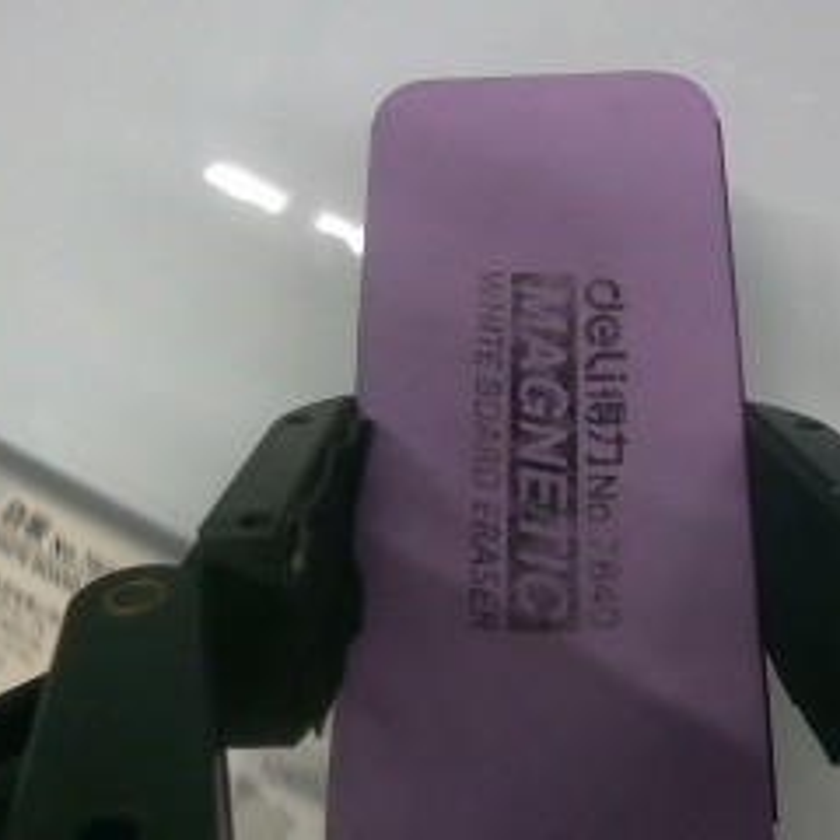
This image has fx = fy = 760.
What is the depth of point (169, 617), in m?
0.06
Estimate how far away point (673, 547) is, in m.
0.08
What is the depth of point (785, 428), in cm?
8.4
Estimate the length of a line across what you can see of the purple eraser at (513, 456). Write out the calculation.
Real size: about 4.3 cm
Edges: (369, 456), (743, 456)
Apparent size = 743 - 369 = 374 px
